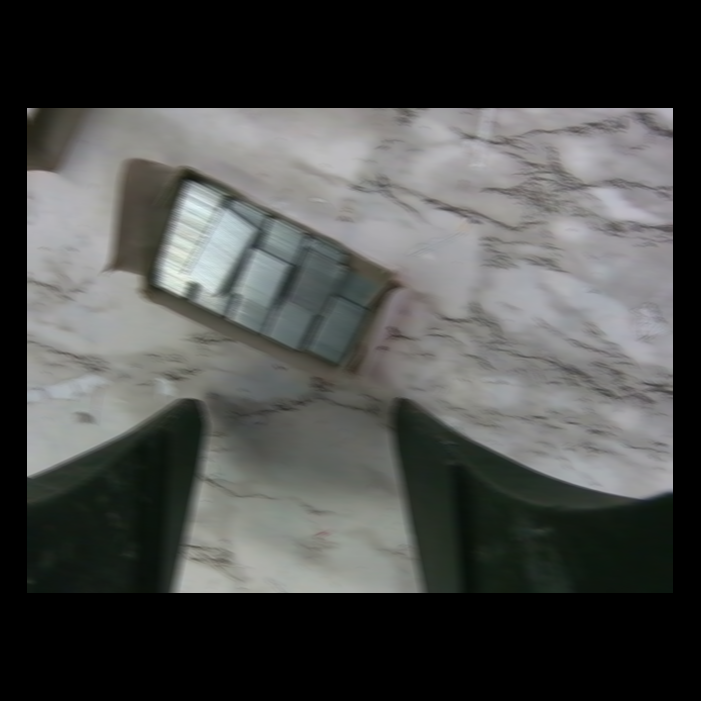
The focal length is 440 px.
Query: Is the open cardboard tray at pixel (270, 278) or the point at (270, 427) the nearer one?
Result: the open cardboard tray at pixel (270, 278)
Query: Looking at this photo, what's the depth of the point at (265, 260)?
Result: approx. 13 cm
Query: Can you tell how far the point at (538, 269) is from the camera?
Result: approx. 14 cm
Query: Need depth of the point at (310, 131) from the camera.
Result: approx. 13 cm
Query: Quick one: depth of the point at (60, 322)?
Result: approx. 15 cm
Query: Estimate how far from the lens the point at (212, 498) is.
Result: approx. 17 cm
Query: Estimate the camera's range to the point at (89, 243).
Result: approx. 14 cm
